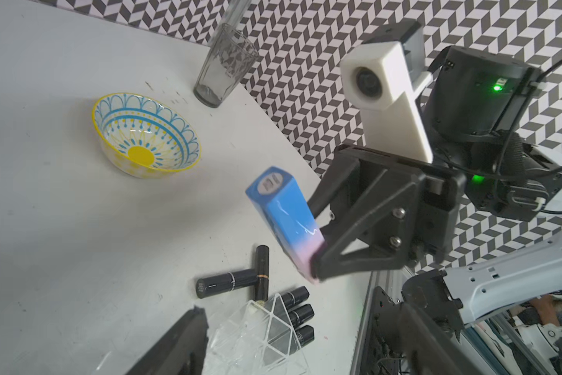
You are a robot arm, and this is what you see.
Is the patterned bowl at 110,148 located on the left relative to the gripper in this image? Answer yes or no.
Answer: yes
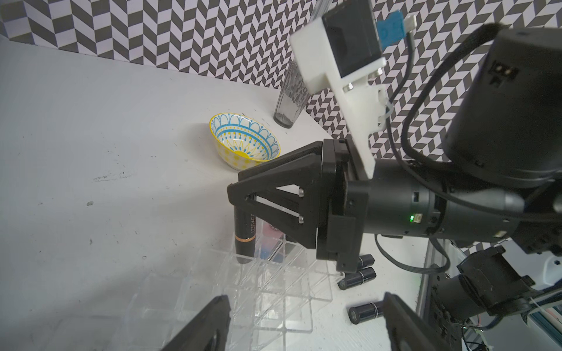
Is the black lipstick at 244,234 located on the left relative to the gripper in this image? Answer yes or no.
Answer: yes
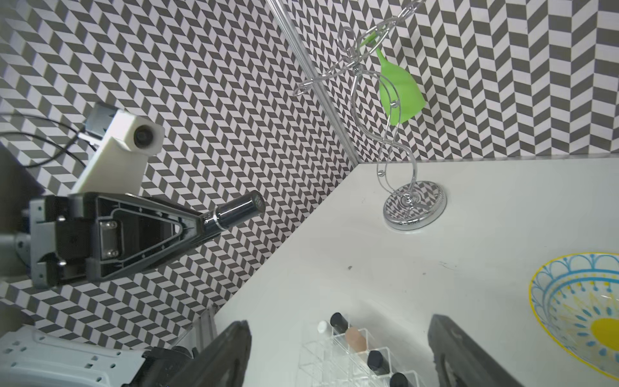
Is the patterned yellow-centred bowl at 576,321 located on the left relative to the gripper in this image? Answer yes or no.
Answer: no
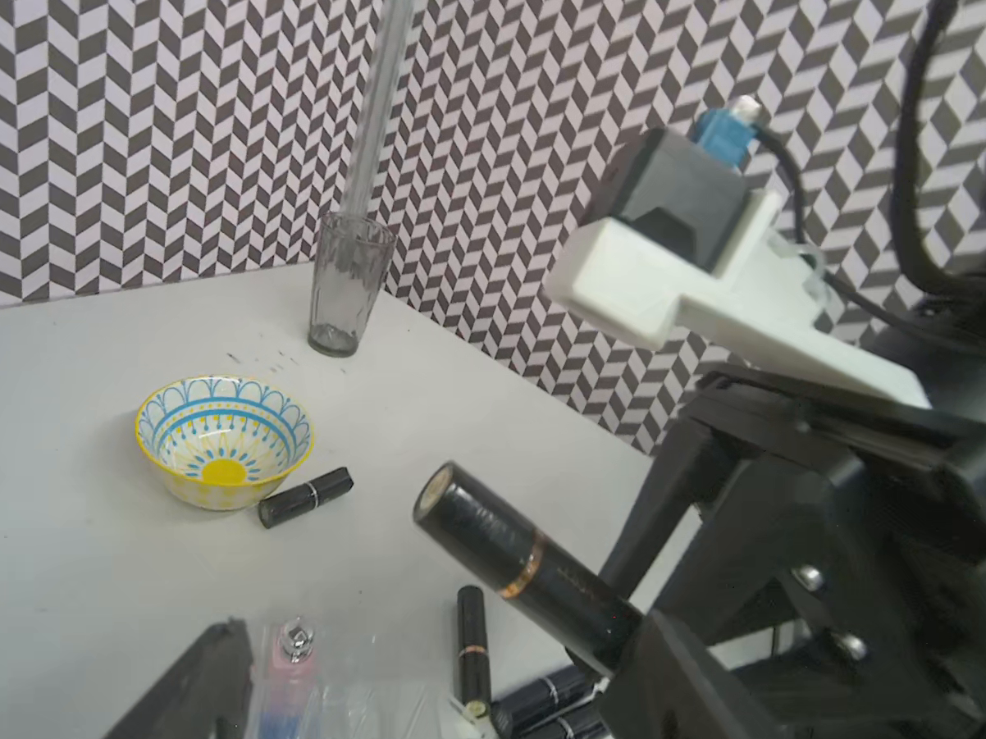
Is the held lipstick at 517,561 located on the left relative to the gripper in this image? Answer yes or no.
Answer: no
